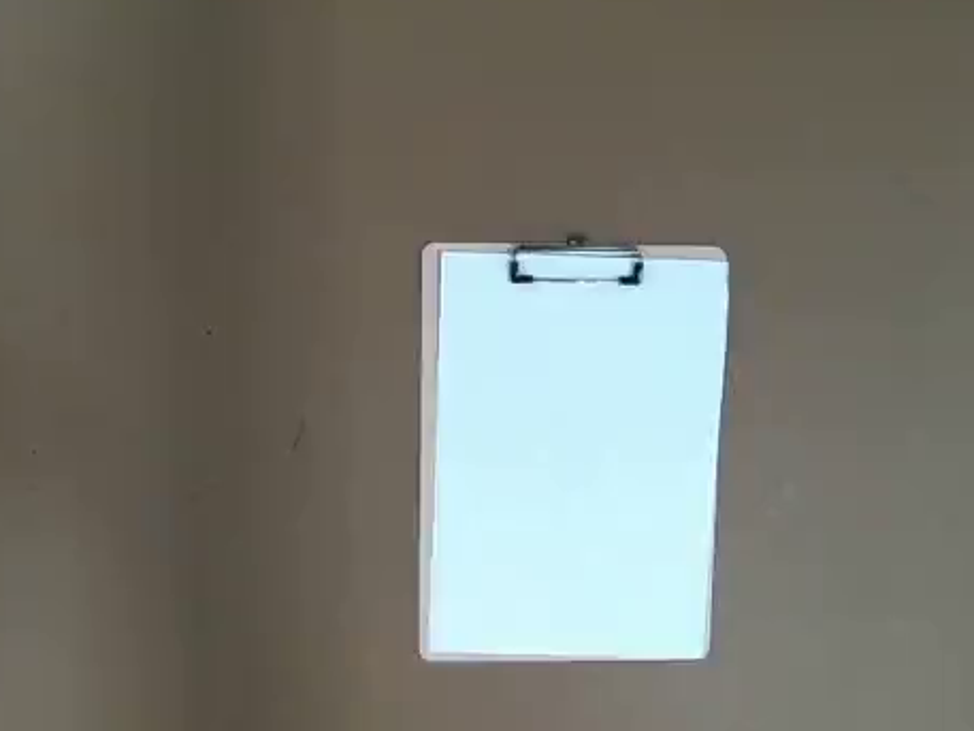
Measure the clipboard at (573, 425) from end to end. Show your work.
Real size ≈ 31.4 cm
Edges: (571, 658), (575, 237)
Size in the image = √((575 − 571)² + (658 − 237)²) = 421 px
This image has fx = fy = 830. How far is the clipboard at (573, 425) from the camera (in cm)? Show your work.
Distance = focal length × real size / size in the image = 830 × 31.4 / 421 = 61.9 cm
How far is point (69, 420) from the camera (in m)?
0.604
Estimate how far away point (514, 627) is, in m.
0.622
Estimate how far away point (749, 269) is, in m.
0.601
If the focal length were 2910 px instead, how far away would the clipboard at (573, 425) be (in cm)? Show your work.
Distance = focal length × real size / size in the image = 2910 × 31.4 / 421 = 217.0 cm
